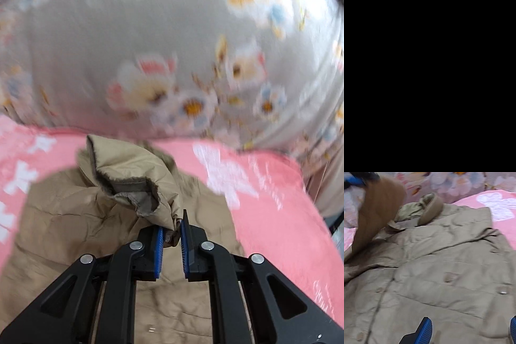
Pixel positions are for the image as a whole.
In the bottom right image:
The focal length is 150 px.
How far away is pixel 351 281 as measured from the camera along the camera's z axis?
12.38 inches

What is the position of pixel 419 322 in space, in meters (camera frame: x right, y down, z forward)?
(-0.014, 0.067, 0.155)

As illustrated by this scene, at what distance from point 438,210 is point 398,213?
0.558 ft

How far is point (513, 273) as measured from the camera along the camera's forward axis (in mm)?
174

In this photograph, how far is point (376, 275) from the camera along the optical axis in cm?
28.7

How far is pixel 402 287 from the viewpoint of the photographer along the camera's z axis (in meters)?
0.216

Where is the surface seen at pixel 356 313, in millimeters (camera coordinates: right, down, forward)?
(-119, 77, 209)

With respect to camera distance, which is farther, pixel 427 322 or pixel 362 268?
pixel 362 268

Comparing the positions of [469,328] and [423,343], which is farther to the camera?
[469,328]

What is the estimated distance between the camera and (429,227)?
15.25 inches

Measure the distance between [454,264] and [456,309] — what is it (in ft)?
0.273

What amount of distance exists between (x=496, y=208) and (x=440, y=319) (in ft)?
1.473

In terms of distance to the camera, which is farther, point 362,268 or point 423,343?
point 362,268

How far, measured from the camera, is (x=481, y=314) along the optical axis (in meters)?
0.138

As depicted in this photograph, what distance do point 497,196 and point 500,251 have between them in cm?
44.9

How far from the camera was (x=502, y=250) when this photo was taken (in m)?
0.227

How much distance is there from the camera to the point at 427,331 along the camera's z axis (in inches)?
4.03

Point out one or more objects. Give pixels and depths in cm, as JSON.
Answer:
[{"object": "jacket", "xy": [430, 293], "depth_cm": 18.5}]
